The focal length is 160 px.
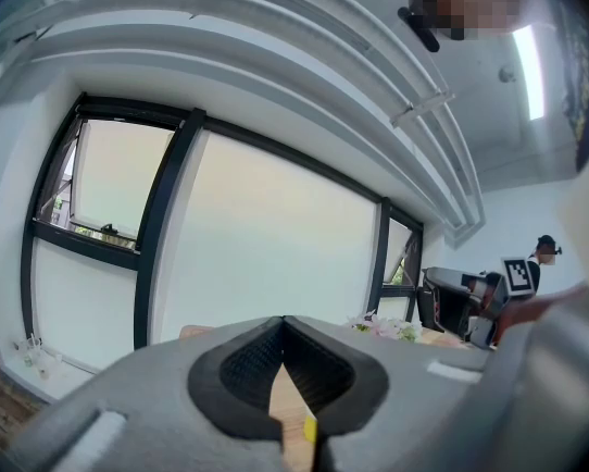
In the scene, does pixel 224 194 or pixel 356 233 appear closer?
pixel 224 194

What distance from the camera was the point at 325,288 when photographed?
1198mm

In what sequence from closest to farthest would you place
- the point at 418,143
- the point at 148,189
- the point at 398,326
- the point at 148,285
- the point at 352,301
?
the point at 398,326
the point at 148,285
the point at 148,189
the point at 418,143
the point at 352,301

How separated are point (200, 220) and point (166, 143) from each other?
522 mm

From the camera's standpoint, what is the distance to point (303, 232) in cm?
112.6

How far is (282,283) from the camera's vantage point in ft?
3.396

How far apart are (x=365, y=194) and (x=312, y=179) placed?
1.776 ft

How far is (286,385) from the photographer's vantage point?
0.323 metres

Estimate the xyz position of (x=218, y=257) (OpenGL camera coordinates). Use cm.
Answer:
(-42.4, -11.9, -86.5)

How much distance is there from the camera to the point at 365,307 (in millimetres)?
1380

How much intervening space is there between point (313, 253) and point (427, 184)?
143.7cm

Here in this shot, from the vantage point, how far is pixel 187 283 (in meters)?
0.777

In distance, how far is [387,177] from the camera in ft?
3.761

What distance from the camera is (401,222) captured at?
1.697m

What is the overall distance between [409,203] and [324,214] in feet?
3.190

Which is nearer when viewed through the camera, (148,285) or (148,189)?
(148,285)

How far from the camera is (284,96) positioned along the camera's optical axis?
2.351ft

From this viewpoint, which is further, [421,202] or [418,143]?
[421,202]

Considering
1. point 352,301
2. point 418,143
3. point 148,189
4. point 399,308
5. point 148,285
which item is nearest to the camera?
point 148,285

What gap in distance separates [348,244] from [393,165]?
73.5cm

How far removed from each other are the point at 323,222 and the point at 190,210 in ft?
2.889

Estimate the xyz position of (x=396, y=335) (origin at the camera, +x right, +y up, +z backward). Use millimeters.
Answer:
(323, -309, -428)

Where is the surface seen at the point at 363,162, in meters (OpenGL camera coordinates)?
(0.477, 0.505, -1.045)
